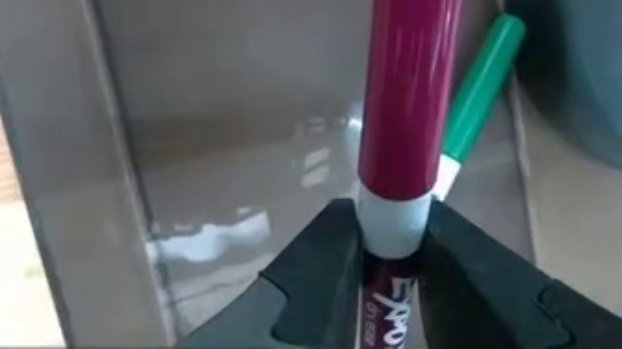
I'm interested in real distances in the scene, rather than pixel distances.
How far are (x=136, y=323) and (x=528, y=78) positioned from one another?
139 mm

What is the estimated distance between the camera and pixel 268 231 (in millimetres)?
181

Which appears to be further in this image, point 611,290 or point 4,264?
point 611,290

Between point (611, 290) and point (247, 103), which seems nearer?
point (247, 103)

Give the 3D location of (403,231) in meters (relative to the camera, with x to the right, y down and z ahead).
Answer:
(0.014, 0.008, 0.091)

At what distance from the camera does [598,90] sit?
0.168 metres

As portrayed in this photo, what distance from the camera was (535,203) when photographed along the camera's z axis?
7.95 inches

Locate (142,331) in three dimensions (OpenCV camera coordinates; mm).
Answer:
(-48, 44, 177)

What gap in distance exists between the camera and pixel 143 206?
0.172 m

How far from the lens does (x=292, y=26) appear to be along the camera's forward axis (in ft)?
0.564

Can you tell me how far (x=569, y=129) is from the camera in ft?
0.624

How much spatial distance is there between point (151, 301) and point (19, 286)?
35mm

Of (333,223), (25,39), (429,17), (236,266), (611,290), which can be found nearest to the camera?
(429,17)

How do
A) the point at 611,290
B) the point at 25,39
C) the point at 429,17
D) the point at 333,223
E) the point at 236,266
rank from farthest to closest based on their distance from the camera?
1. the point at 611,290
2. the point at 236,266
3. the point at 25,39
4. the point at 333,223
5. the point at 429,17

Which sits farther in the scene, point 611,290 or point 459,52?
point 611,290

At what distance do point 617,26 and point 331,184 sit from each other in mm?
93

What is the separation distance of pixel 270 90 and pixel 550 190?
102mm

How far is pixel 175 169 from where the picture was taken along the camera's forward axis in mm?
172

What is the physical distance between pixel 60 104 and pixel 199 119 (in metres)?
0.037

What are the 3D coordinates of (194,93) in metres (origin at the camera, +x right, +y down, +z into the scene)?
(-0.033, -0.023, 0.170)

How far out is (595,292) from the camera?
0.701 ft

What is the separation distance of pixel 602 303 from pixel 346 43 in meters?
0.133

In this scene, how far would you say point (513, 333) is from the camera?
6.4cm
